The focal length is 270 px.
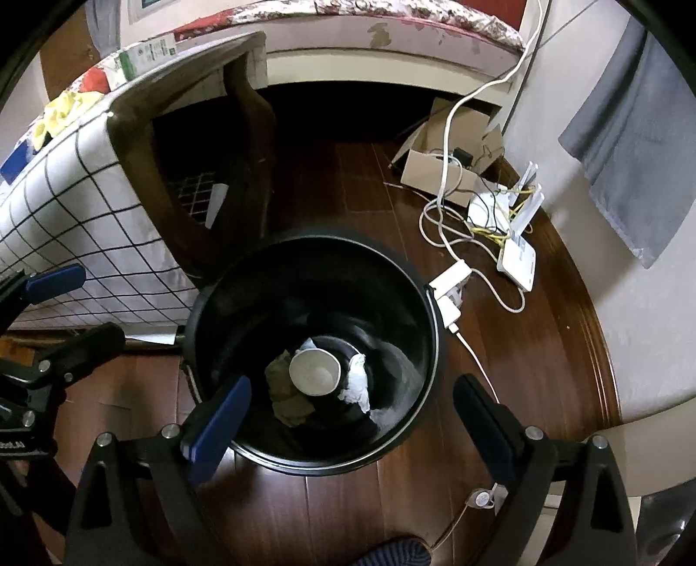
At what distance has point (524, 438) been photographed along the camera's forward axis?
6.2 centimetres

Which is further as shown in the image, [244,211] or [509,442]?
[244,211]

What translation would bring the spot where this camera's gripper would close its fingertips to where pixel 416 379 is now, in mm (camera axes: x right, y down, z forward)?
(65, 43, 129)

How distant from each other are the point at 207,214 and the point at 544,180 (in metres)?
0.895

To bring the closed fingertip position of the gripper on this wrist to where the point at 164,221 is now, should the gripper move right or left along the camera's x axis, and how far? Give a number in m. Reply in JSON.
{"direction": "left", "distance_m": 0.146}

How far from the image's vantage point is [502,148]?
20.10 inches

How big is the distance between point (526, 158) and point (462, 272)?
0.538 meters

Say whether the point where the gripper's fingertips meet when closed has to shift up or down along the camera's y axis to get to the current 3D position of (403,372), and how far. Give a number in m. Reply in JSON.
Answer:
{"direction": "down", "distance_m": 0.050}

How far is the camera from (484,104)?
0.602 m

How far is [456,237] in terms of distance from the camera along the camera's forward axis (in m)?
0.607

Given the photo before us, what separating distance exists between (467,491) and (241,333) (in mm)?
460

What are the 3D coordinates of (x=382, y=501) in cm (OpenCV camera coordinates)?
(5.3, 33.3, 35.0)

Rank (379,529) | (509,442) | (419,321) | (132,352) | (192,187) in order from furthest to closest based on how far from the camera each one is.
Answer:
(192,187), (132,352), (379,529), (419,321), (509,442)

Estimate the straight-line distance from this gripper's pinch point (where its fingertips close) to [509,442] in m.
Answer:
0.082

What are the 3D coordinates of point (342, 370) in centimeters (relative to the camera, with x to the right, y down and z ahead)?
(-1.3, 11.2, 41.9)

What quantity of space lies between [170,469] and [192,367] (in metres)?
0.180

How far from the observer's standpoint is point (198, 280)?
0.232 meters

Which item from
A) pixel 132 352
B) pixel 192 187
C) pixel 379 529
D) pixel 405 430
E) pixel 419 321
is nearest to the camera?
pixel 405 430

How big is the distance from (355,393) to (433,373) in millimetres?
213

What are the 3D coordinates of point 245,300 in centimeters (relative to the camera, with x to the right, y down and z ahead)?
(-12.3, 0.0, 30.0)

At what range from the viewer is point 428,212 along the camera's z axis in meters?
0.646

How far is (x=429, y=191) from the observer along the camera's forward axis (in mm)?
650

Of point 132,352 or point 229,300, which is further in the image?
point 132,352

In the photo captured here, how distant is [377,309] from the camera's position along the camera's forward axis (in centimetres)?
34.3

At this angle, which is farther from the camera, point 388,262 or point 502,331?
point 502,331

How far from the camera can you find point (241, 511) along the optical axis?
0.321 meters

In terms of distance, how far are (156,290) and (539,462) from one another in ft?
1.033
